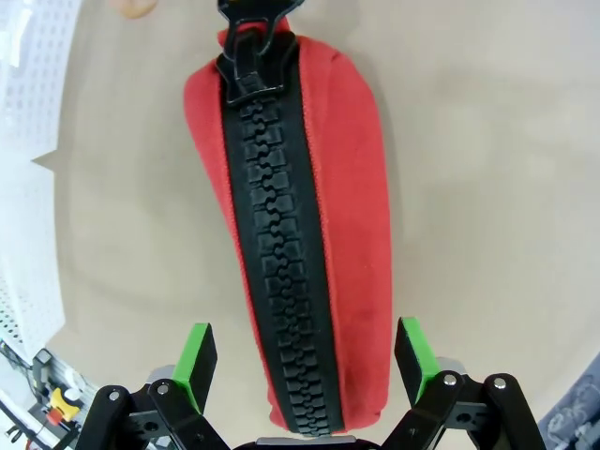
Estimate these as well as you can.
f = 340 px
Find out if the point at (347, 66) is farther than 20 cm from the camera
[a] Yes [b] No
b

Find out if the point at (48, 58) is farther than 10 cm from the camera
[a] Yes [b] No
a

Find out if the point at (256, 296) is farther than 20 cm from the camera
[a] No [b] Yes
a

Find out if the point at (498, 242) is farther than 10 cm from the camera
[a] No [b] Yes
b

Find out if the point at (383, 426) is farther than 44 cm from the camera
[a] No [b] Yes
a

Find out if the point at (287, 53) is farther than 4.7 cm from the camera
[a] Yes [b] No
a

